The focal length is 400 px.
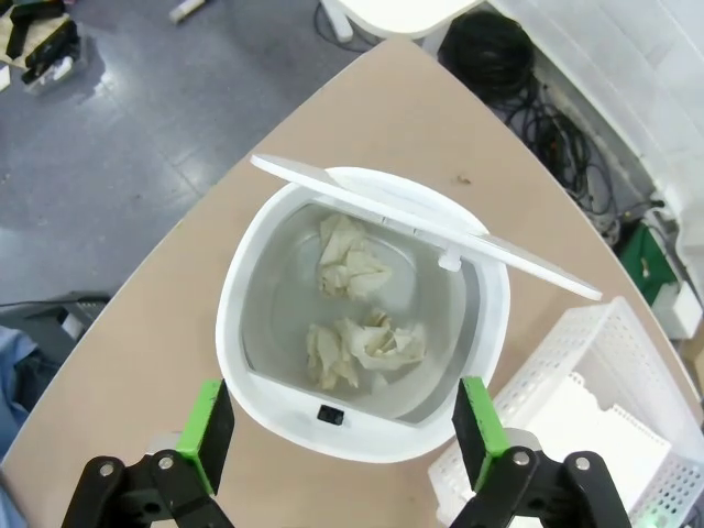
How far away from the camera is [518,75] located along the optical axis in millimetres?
1226

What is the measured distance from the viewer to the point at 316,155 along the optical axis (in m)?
0.318

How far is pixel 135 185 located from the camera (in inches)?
45.96

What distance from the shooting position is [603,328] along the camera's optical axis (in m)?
0.298

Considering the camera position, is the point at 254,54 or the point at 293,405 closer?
the point at 293,405

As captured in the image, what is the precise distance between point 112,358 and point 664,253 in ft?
5.216

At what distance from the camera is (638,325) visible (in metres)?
0.259

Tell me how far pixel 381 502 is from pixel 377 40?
1405mm

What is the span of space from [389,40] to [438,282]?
0.757 ft

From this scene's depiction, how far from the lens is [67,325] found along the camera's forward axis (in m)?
0.830

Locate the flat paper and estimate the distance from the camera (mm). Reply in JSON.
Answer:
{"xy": [594, 422], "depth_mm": 325}

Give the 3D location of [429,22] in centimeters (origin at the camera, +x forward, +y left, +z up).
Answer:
(33.7, -7.5, 24.8)

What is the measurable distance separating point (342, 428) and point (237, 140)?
1.199 metres

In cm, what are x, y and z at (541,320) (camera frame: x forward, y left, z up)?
(32.8, -16.8, -4.2)

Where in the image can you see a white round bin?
[254,364]

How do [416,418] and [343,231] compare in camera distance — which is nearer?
[416,418]

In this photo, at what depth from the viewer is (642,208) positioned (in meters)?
1.259

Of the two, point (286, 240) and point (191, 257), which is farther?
point (191, 257)

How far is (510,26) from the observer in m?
1.184
